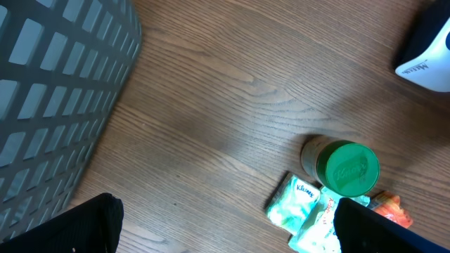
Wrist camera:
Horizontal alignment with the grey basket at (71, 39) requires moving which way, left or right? left
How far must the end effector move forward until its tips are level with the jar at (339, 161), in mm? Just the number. 150
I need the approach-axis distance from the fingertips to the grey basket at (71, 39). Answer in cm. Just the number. 10.2
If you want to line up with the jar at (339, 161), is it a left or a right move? right
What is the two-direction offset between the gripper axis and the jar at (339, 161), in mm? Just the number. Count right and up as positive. [134, -81]
